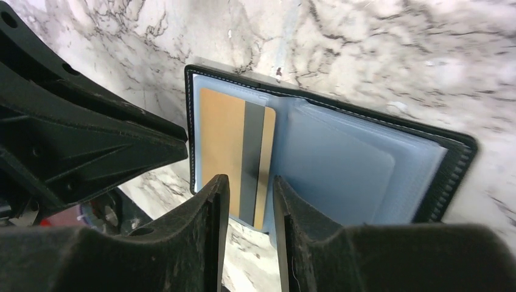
If this photo were placed immediately to the left of another photo, would the card holder at column 373, row 165 be closer to the join than to this photo's outer edge? -> Yes
Starting from the centre of the picture, which direction leads toward the card holder at column 373, row 165, right or left? -> Right
